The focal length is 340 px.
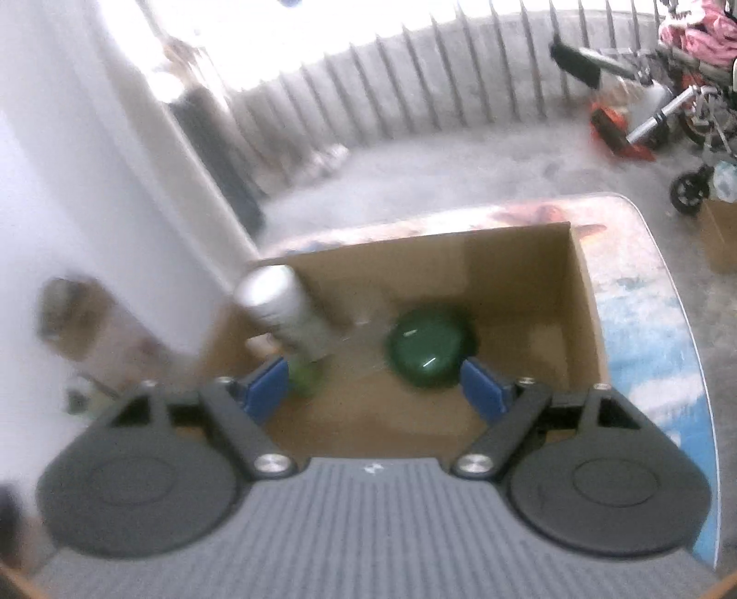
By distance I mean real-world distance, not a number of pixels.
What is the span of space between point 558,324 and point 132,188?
1.206m

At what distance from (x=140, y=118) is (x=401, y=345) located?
1.002 meters

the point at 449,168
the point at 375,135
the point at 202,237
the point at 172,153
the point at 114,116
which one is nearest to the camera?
the point at 114,116

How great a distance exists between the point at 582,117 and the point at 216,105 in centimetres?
184.1

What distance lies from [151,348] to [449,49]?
1998 mm

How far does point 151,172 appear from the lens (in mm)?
850

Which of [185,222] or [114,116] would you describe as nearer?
[114,116]

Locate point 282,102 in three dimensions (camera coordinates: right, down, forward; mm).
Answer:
(-594, -1165, 1868)

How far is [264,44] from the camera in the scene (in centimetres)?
157.1

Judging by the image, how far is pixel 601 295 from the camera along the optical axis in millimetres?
323

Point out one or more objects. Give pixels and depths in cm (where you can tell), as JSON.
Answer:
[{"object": "green ball", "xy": [429, 353], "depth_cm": 29.8}, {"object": "box", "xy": [585, 295]}]

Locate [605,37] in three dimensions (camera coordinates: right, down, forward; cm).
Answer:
(114.8, -126.5, 106.5)

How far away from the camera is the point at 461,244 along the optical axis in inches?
11.50

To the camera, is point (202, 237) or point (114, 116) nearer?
point (114, 116)

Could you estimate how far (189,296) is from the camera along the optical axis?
1149 millimetres

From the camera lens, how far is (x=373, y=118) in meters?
1.843

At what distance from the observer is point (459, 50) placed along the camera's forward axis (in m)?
1.413

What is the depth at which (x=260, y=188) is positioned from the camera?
1.965 meters
